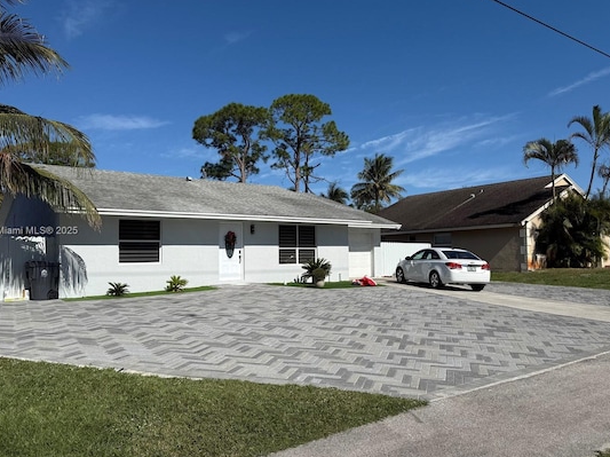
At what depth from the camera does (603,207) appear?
26.0 meters

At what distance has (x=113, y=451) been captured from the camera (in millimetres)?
3670

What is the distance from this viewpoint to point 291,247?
19208mm

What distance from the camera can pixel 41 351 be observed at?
7.03 m

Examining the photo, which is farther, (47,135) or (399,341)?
(47,135)

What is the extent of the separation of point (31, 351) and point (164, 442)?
4.31 metres

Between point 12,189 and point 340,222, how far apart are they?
1259cm

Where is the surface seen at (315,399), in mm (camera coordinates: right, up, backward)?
(107, -1778, -4960)

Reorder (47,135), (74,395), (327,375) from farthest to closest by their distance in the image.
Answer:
1. (47,135)
2. (327,375)
3. (74,395)

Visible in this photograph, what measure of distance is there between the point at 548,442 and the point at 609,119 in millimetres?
28450

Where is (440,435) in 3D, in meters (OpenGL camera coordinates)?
(1.20, -1.84, -4.24)

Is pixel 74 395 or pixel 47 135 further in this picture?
pixel 47 135

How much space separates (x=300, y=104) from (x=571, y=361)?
34.6 meters

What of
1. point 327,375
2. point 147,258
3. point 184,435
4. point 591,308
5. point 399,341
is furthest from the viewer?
point 147,258

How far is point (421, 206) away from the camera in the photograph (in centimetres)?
3587

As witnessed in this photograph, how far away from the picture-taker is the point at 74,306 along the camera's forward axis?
11868mm

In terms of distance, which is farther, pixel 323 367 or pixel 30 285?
pixel 30 285

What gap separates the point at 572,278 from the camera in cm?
2125

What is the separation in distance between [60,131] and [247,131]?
1159 inches

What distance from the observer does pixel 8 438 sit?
3808 mm

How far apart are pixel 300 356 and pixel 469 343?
10.2ft

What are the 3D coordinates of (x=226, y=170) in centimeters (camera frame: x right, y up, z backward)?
(-659, 487, -3968)

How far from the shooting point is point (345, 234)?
20.9 metres
